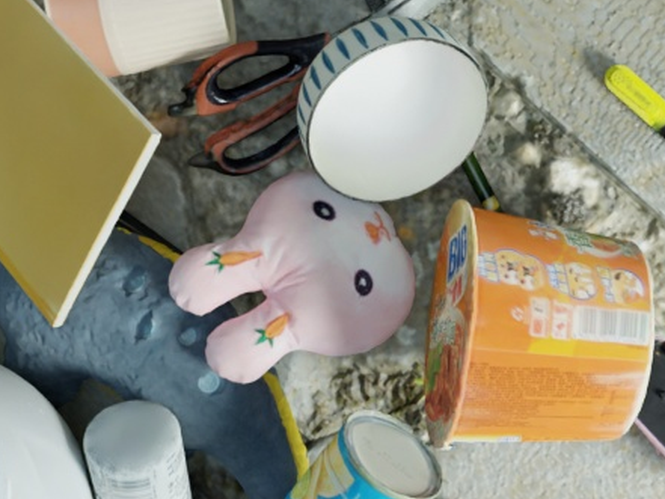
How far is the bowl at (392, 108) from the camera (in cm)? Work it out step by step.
Endpoints: (296, 108), (488, 108)
Actual size ≈ 11.7 cm
Size in the image = 488 − 296 = 192 px
Focal length ≈ 1380 px
Distance = focal length × actual size / size in the image = 1380 × 11.7 / 192 = 84.1 cm
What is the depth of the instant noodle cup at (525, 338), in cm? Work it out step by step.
Endpoints: (469, 203), (469, 442)
Actual size ≈ 14.4 cm
Size in the image = 442 − 203 = 239 px
Distance = focal length × actual size / size in the image = 1380 × 14.4 / 239 = 83.1 cm
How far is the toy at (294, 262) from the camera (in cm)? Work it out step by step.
Endpoints: (205, 358), (406, 247)
Actual size ≈ 14.2 cm
Size in the image = √((406 − 205)² + (358 − 247)²) = 230 px
Distance = focal length × actual size / size in the image = 1380 × 14.2 / 230 = 85.2 cm
